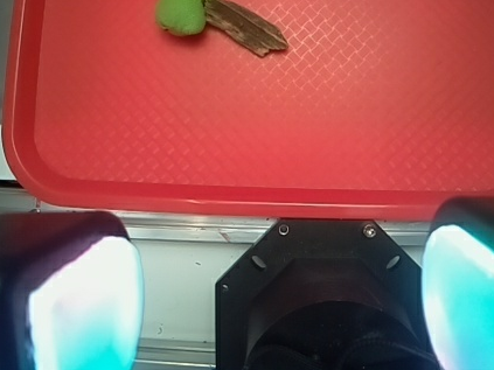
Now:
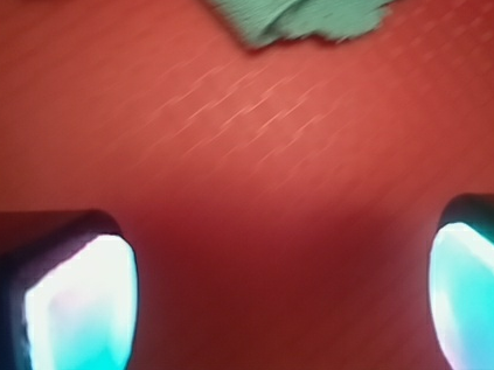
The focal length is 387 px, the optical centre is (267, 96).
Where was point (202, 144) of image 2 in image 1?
out of view
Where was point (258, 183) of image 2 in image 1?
out of view
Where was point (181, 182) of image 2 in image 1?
out of view
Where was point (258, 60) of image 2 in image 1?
out of view
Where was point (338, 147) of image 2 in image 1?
out of view
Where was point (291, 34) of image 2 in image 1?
out of view
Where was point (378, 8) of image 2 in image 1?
out of view
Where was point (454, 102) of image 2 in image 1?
out of view
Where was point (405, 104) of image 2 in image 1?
out of view
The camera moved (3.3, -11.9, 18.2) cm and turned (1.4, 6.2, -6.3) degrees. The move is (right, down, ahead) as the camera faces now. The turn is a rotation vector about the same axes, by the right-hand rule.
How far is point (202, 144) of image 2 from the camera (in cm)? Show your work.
In image 1: out of view, so can't triangulate
Depth by eye ~ 12.0 cm
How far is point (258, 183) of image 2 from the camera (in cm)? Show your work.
In image 1: out of view, so can't triangulate
Depth by eye ~ 12.0 cm
